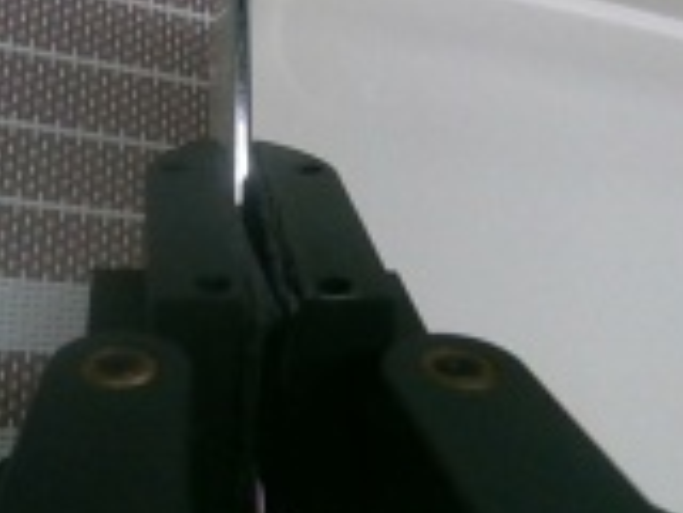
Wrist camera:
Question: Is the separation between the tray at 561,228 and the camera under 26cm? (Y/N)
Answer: Y

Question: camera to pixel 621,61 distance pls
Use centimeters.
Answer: 22.4cm

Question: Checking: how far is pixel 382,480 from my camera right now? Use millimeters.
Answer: 79mm

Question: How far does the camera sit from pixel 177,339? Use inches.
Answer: 3.2in

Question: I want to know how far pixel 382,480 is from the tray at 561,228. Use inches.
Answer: 5.4in

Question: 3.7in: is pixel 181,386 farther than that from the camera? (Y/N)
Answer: N

